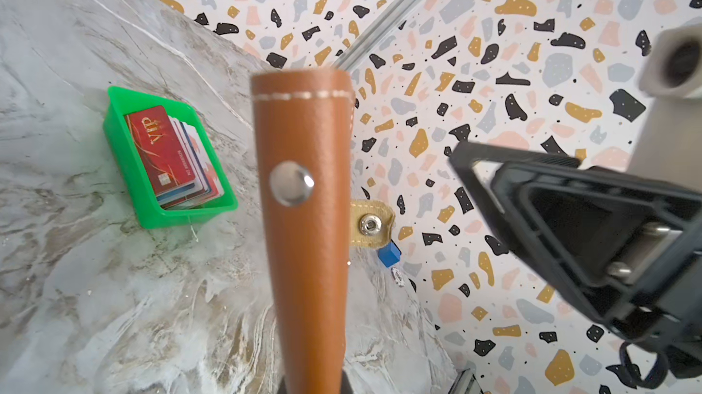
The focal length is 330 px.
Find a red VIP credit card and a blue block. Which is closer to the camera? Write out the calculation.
Red VIP credit card: pixel (168, 164), depth: about 31.1 cm
Blue block: pixel (388, 261), depth: about 63.7 cm
Comparison: 31.1 < 63.7
Closer: red VIP credit card
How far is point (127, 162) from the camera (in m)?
0.29
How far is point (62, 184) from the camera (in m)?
0.26
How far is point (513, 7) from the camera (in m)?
0.67
